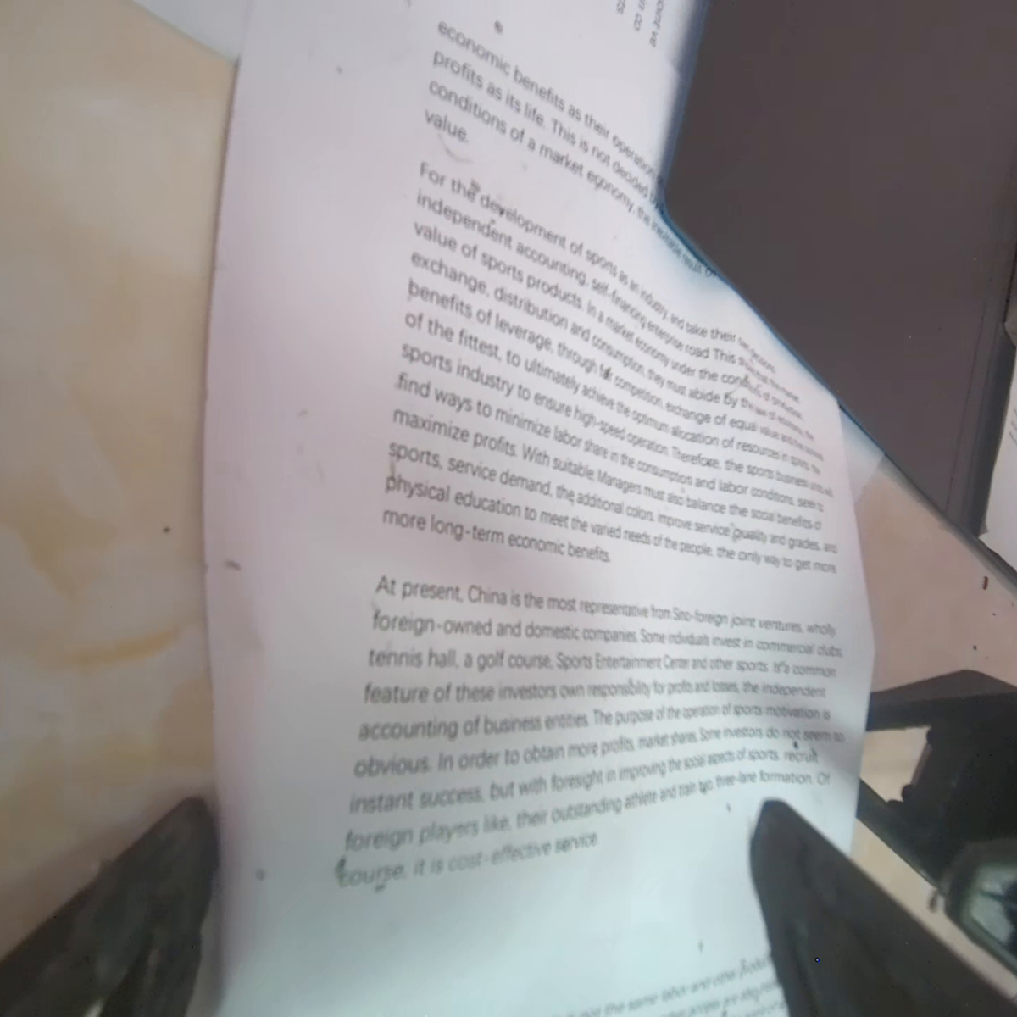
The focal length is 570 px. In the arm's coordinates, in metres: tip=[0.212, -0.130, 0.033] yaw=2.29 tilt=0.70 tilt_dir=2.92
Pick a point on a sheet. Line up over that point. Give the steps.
Sheet: at (539, 619)
Where the gripper would land: (421, 788)
Offset right in the picture ≈ 0.033 m
Offset up in the picture ≈ 0.024 m
Picture right, in the arm's axes = (cos(yaw), sin(yaw)) = (cos(2.29), sin(2.29)) = (-0.659, 0.752)
Picture up, in the arm's axes = (-sin(yaw), cos(yaw)) = (-0.752, -0.659)
Move = offset right × picture right + offset up × picture up = 0.033 × (-0.659, 0.752) + 0.024 × (-0.752, -0.659) = (-0.040, 0.009) m
Target = tip + move = (0.212, -0.130) + (-0.040, 0.009) = (0.172, -0.121) m
Length of the move = √((-0.040)² + 0.009²) = 0.041 m
Already lined up (within 0.02 m)? 0.041 ≥ 0.02, so no
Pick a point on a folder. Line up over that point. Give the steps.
Folder: at (867, 157)
Where the gripper would land: (421, 788)
Offset right in the picture ≈ 0.182 m
Offset up in the picture ≈ 0.157 m
Picture right, in the arm's axes = (cos(yaw), sin(yaw)) = (cos(2.29), sin(2.29)) = (-0.659, 0.752)
Picture up, in the arm's axes = (-sin(yaw), cos(yaw)) = (-0.752, -0.659)
Move = offset right × picture right + offset up × picture up = 0.182 × (-0.659, 0.752) + 0.157 × (-0.752, -0.659) = (-0.238, 0.033) m
Target = tip + move = (0.212, -0.130) + (-0.238, 0.033) = (-0.026, -0.097) m
Length of the move = √((-0.238)² + 0.033²) = 0.240 m
Already lined up (within 0.02 m)? 0.240 ≥ 0.02, so no
